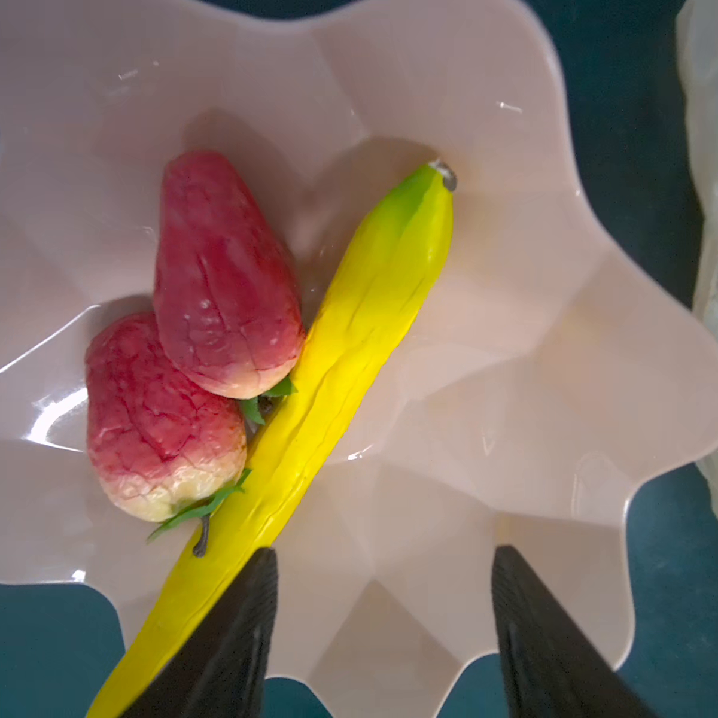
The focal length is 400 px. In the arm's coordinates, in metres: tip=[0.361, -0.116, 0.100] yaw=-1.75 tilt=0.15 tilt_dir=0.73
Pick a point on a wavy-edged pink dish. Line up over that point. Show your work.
Wavy-edged pink dish: pixel (554, 387)
Spot straight below the gripper: (404, 401)
Error right in the image ≈ 0.053 m
Error up in the image ≈ 0.023 m
Image right, in the arm's axes = (cos(yaw), sin(yaw)) = (cos(-1.75), sin(-1.75)) = (-0.178, -0.984)
Image up, in the arm's axes = (-sin(yaw), cos(yaw)) = (0.984, -0.178)
Move = error right × image right + error up × image up = 0.053 × (-0.178, -0.984) + 0.023 × (0.984, -0.178) = (0.013, -0.056) m
New position = tip + move = (0.361, -0.116) + (0.013, -0.056) = (0.374, -0.172) m
Distance to move = √(0.013² + (-0.056)²) = 0.057 m
Lined up already (within 0.02 m)? 0.057 ≥ 0.02, so no
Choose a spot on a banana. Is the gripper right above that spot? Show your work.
Banana: pixel (391, 265)
Spot straight below the gripper: (404, 401)
Error right in the image ≈ -0.002 m
Error up in the image ≈ 0.063 m
Image right, in the arm's axes = (cos(yaw), sin(yaw)) = (cos(-1.75), sin(-1.75)) = (-0.178, -0.984)
Image up, in the arm's axes = (-sin(yaw), cos(yaw)) = (0.984, -0.178)
Move = error right × image right + error up × image up = -0.002 × (-0.178, -0.984) + 0.063 × (0.984, -0.178) = (0.062, -0.009) m
New position = tip + move = (0.361, -0.116) + (0.062, -0.009) = (0.423, -0.125) m
Distance to move = √(0.062² + (-0.009)²) = 0.063 m
Lined up (within 0.02 m)? 0.063 ≥ 0.02, so no
